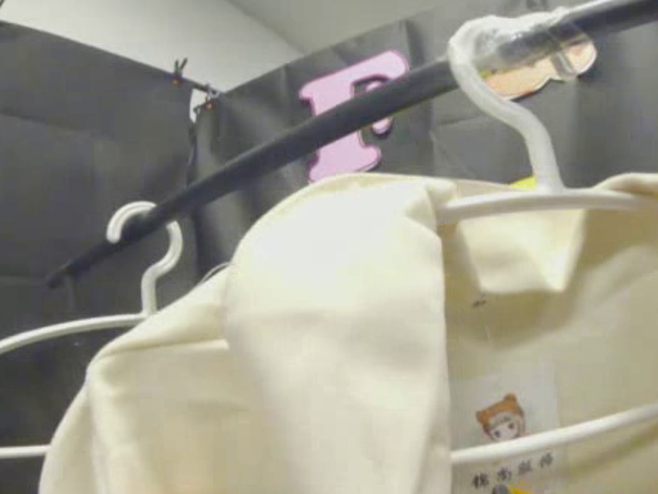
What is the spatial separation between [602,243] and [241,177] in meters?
0.210

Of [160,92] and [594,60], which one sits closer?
[594,60]

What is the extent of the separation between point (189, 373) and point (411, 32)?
1168 mm

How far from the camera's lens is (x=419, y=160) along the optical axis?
952 millimetres

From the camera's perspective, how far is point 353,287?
121 millimetres

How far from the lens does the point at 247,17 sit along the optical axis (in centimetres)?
254.0

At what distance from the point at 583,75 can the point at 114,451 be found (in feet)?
3.224

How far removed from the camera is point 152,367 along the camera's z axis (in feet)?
0.479

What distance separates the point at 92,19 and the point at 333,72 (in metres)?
1.140

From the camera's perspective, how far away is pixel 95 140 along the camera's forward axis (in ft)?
3.566

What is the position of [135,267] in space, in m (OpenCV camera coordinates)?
(-0.437, 0.051, 1.047)

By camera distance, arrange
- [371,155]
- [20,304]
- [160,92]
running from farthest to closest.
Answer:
[160,92]
[371,155]
[20,304]

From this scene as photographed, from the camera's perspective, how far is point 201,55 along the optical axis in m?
2.061

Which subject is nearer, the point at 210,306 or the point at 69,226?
the point at 210,306

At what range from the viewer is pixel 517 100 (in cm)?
87.2

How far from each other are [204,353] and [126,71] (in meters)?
1.382

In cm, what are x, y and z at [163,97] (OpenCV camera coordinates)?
(-49.4, -50.0, 133.4)

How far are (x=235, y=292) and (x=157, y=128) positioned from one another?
4.223 ft

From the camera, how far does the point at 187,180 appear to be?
1.290m

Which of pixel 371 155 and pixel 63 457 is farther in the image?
pixel 371 155

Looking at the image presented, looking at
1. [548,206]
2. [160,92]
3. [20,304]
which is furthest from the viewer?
[160,92]

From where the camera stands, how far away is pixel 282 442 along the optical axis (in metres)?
0.110

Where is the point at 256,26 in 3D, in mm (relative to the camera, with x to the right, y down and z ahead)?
(-434, -1443, 2564)
